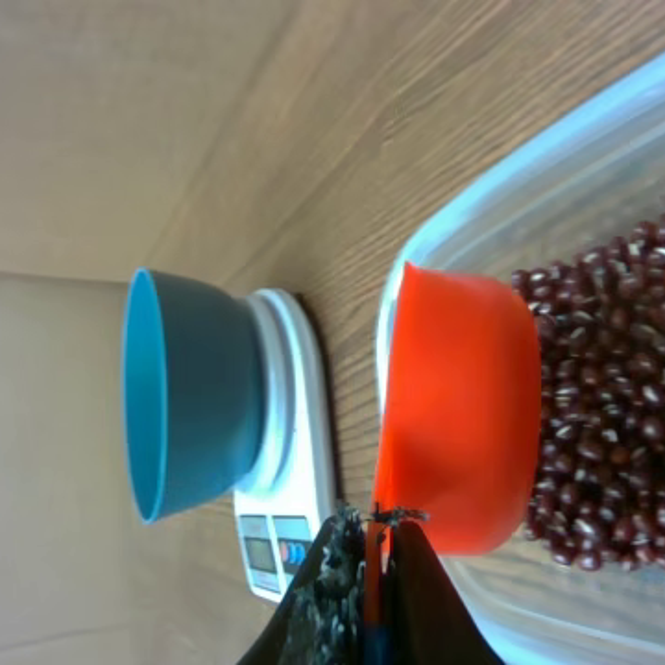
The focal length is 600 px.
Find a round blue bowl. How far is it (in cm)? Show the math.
Location: (194, 388)
Opposite edges: (193, 281), (193, 505)
Size in the image = 505 - 281 = 224 px
True size ~ 13.8 cm
Depth = focal length * true size / size in the image = 600 * 13.8 / 224 = 37.0 cm
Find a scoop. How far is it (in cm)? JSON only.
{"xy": [457, 455], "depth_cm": 11.8}
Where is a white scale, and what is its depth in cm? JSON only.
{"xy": [285, 495], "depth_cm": 39.2}
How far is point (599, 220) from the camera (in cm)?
15.4
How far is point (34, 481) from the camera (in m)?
1.025
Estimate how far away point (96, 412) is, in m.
1.093
